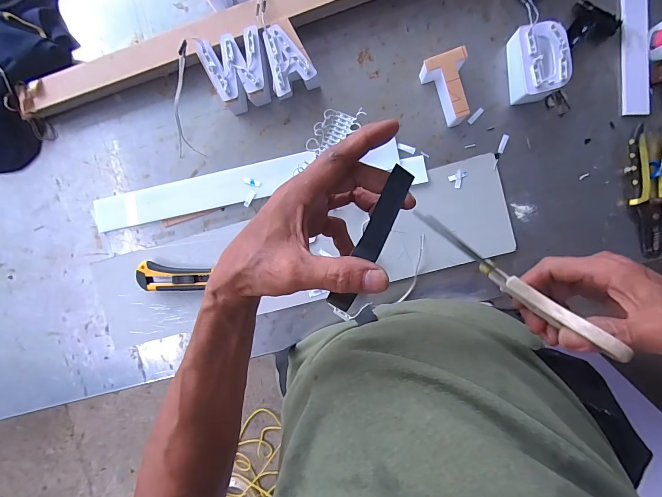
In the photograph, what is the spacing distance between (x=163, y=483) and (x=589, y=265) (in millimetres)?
376

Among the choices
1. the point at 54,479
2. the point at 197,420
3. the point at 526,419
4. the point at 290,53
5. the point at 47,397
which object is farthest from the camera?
the point at 54,479

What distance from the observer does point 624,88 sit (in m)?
0.46

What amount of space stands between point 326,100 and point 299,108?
1.58 inches

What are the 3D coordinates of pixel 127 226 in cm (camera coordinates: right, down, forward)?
(-30.8, -3.3, 52.5)

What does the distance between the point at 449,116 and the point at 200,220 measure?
15.14 inches

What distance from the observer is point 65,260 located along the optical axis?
0.53 m

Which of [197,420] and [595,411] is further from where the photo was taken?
[595,411]

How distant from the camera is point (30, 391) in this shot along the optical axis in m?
0.56

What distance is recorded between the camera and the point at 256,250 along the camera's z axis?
0.789ft

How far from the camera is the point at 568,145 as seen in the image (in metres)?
0.47

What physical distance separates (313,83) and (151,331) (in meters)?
0.43

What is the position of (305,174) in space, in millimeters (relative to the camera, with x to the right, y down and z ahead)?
(-17, -51, 238)

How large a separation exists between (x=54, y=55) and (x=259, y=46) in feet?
1.01

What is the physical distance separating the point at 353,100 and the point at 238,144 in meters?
0.18

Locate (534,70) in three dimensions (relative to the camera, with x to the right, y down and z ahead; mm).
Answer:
(249, -217, 425)

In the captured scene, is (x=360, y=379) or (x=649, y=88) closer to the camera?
(x=360, y=379)

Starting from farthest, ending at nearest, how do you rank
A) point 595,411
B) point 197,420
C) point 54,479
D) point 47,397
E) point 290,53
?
point 54,479 → point 47,397 → point 290,53 → point 595,411 → point 197,420

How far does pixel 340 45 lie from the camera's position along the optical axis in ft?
1.59

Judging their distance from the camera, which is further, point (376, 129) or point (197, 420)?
point (197, 420)

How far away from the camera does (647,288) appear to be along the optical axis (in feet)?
0.83

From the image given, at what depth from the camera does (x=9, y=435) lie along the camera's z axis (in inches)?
51.85

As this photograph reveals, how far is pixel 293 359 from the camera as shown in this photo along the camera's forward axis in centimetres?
48.9
